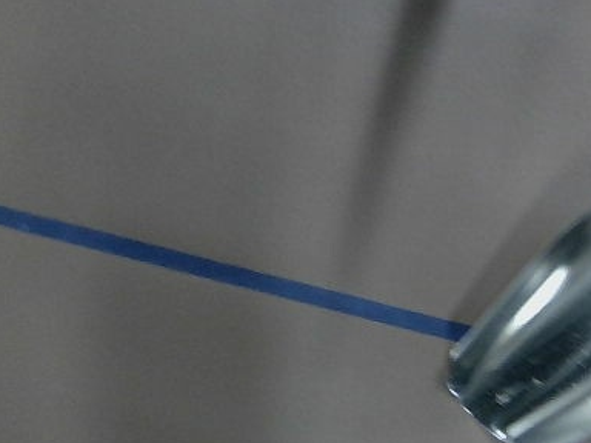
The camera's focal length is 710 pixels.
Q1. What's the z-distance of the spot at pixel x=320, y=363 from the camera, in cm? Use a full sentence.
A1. Seen from the camera, the spot at pixel x=320, y=363 lies at a depth of 36.2 cm.

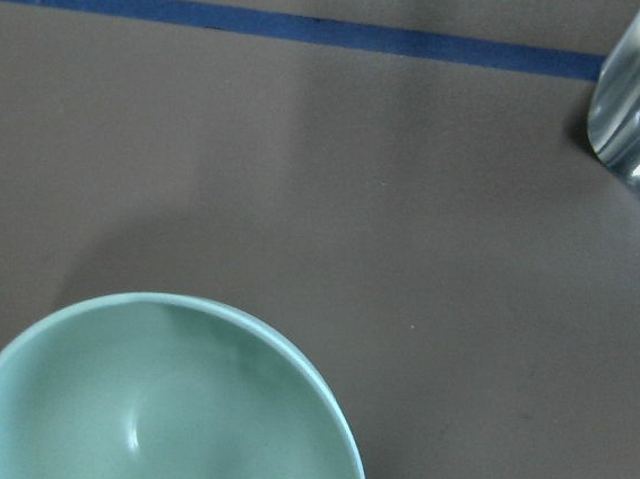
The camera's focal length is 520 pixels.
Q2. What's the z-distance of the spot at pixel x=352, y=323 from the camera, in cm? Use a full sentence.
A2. Seen from the camera, the spot at pixel x=352, y=323 lies at a depth of 20.8 cm.

